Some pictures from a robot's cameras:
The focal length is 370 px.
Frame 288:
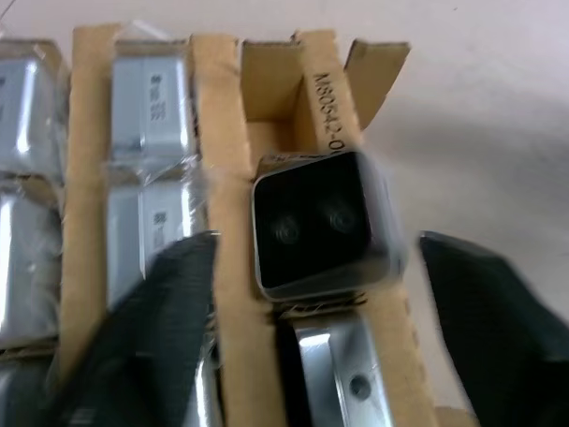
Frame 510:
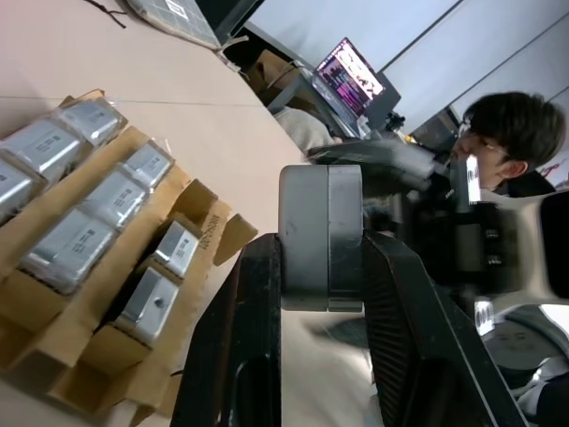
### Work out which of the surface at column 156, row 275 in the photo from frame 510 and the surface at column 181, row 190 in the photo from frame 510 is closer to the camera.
the surface at column 156, row 275 in the photo from frame 510

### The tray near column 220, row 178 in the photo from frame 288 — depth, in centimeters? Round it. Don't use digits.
thirteen centimetres

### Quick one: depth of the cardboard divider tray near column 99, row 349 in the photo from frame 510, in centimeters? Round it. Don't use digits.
eighteen centimetres

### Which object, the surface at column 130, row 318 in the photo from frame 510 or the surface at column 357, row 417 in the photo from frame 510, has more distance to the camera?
the surface at column 357, row 417 in the photo from frame 510

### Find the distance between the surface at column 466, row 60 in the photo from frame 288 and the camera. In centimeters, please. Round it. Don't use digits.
twenty-three centimetres

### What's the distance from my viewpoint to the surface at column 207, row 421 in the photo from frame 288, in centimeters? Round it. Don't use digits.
nine centimetres

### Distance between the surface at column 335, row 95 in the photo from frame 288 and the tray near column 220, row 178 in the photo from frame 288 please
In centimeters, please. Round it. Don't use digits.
six centimetres

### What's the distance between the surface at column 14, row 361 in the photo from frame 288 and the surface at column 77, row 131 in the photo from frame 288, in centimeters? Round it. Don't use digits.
seven centimetres

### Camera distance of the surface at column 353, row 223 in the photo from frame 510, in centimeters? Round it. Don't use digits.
ten centimetres

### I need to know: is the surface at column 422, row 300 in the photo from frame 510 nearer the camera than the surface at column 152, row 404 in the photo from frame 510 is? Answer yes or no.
yes

